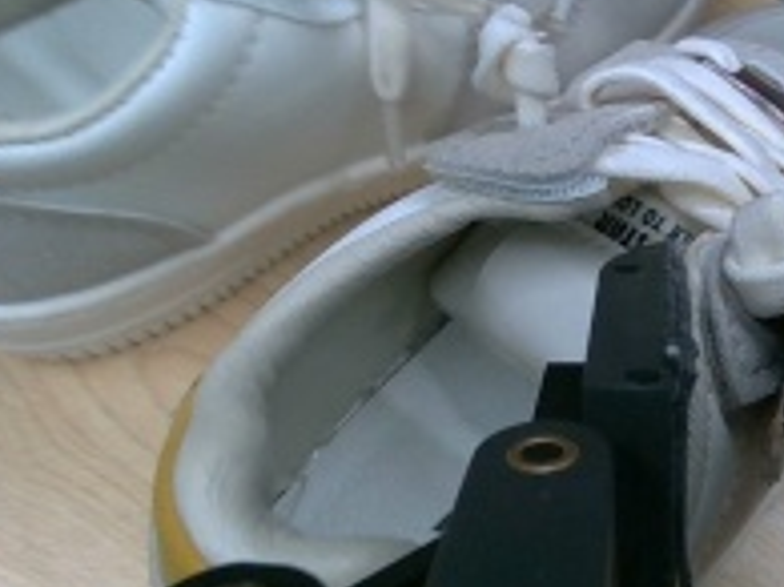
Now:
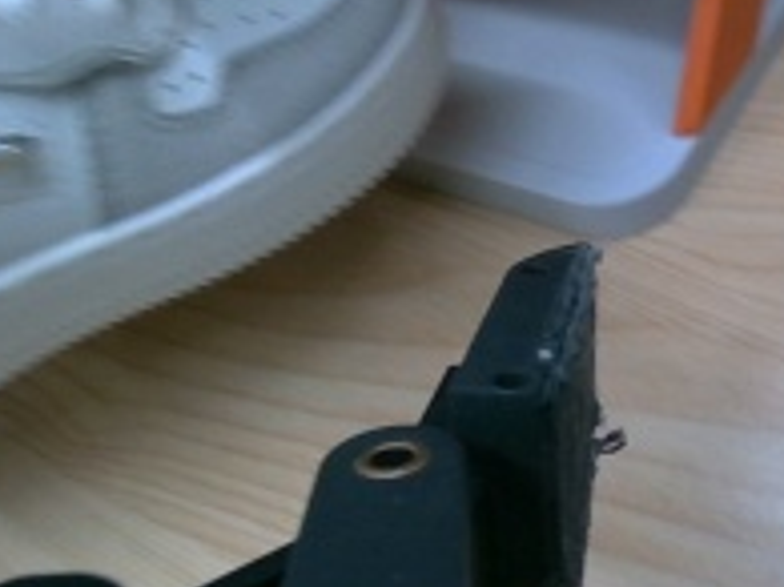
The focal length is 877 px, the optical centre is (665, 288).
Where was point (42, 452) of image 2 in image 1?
hidden
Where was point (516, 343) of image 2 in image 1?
on the gripper
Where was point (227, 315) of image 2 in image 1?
hidden
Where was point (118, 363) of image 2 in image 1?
hidden
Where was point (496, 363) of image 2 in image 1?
on the gripper
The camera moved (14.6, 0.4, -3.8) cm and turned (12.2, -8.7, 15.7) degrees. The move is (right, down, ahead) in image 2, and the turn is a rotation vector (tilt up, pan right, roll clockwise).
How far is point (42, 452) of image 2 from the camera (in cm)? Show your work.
Same point in image 1: hidden, so can't triangulate
Estimated depth ≈ 20.5 cm
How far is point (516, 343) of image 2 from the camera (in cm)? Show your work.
Same point in image 1: it moves with the camera, so can't triangulate
Estimated depth ≈ 8.3 cm
